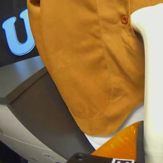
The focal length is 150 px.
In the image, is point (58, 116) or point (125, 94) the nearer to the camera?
point (125, 94)

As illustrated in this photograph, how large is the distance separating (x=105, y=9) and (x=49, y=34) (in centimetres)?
13.8

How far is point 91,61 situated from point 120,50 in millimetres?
65

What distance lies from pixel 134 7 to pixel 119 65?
130 mm

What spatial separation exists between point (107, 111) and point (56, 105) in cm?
12.9

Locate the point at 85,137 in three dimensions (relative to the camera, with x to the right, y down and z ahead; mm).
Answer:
(-9, 199, 444)

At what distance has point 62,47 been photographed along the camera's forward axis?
0.311 meters

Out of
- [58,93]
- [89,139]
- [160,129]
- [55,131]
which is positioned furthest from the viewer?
[89,139]

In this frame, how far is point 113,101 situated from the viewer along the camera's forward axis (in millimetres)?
318

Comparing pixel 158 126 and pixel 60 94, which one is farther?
pixel 60 94

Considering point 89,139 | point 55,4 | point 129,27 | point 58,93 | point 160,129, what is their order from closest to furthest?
point 160,129
point 129,27
point 55,4
point 58,93
point 89,139

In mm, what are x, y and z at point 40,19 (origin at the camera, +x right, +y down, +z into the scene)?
(-113, -148, 311)

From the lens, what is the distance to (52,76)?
1.143ft

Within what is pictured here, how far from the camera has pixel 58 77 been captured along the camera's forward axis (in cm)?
33.7

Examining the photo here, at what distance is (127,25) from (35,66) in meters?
0.253

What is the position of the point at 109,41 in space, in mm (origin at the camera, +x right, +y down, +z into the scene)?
(52, -87, 269)

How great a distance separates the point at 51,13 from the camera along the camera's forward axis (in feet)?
0.968

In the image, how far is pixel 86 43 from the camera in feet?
0.954

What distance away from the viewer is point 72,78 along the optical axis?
324 mm

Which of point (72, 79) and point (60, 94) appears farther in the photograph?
point (60, 94)

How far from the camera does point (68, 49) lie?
30.8cm

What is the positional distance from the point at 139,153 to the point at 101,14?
10.42 inches

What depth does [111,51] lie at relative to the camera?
0.276m
